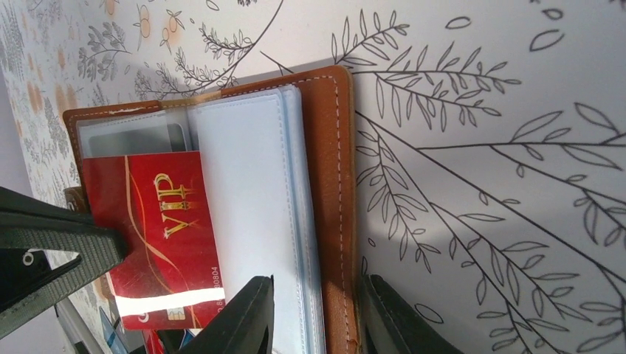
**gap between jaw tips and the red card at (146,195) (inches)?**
3.5 in.

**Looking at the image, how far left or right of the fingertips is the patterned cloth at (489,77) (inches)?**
Right by 1.4 in.

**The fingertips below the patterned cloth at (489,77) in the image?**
Yes.

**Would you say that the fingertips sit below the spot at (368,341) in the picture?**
No.

